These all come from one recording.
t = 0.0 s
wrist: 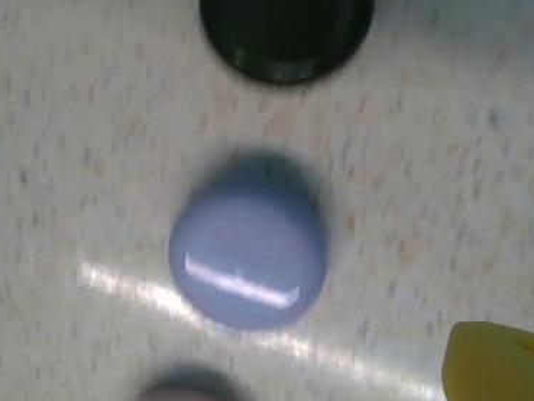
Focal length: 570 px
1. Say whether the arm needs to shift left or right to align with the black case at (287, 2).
Right
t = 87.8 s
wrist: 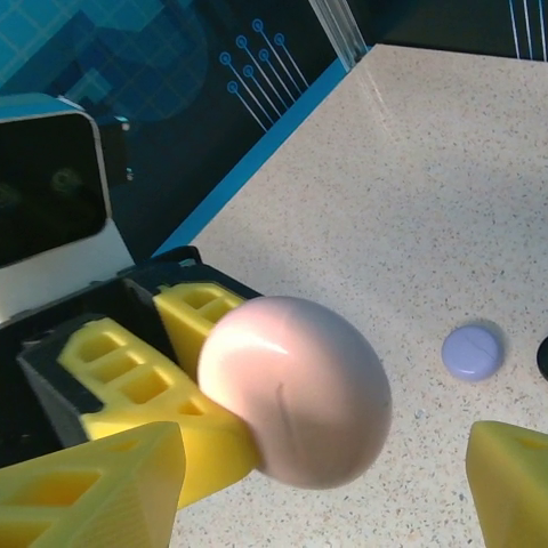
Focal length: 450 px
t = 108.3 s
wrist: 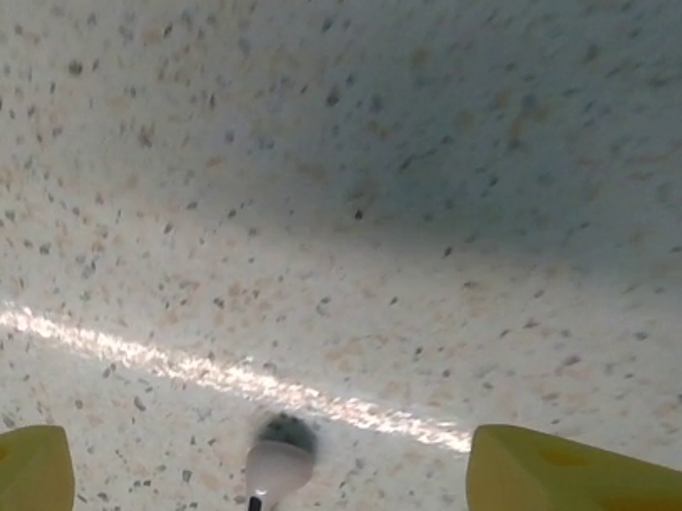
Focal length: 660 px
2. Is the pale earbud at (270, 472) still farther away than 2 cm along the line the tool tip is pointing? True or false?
True
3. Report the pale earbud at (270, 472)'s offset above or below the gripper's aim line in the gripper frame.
Down: 5.2 cm
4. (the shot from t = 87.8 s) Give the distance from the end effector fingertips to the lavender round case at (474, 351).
About 31.1 cm
